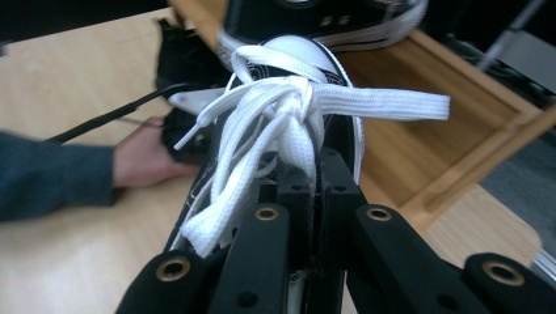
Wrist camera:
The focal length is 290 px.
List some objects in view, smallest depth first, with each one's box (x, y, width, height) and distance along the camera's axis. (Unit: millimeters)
1. wooden box: [170, 0, 386, 232], 218 mm
2. black sneaker: [218, 0, 209, 65], 258 mm

